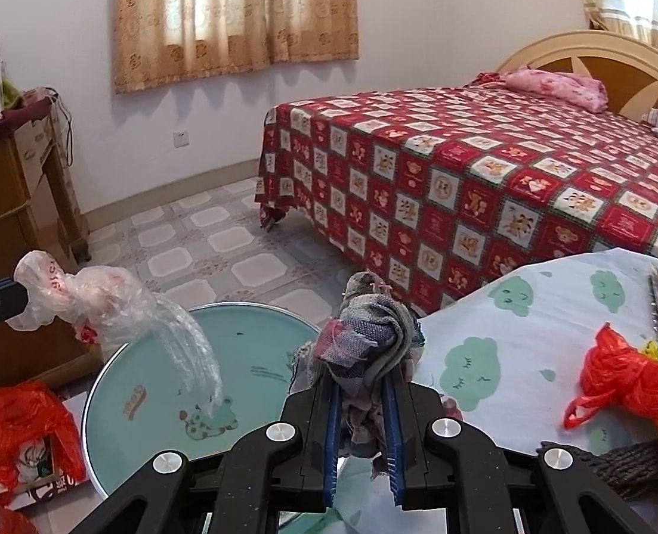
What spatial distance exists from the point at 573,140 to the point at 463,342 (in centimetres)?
100.5

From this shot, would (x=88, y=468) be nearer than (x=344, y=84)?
Yes

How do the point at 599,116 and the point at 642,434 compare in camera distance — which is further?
the point at 599,116

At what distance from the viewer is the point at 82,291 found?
17.4 centimetres

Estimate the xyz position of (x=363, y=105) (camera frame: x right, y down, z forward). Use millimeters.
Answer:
(110, -558, 1181)

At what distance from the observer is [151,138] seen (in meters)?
1.821

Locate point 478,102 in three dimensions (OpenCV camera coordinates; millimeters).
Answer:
(642, -727, 1405)

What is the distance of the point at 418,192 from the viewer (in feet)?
2.763

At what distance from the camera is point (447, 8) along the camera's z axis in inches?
95.43

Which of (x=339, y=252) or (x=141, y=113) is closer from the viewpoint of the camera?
(x=339, y=252)

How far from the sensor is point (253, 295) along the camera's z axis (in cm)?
132.0

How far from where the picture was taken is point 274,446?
71 mm

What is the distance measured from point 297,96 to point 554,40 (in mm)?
1863

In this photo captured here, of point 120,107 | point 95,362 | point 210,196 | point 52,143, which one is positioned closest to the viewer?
point 95,362

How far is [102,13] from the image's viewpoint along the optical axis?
1283 millimetres

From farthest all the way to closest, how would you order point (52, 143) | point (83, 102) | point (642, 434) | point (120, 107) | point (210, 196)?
1. point (210, 196)
2. point (120, 107)
3. point (83, 102)
4. point (52, 143)
5. point (642, 434)

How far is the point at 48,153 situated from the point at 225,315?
4.603 feet

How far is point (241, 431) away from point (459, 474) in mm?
426

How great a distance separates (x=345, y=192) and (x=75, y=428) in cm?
104.8

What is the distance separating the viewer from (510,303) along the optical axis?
0.306 meters

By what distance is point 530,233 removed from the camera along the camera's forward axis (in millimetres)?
615

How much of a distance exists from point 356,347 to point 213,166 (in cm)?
226.2

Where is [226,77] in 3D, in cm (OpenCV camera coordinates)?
(-61.5, -110.2, 189.0)
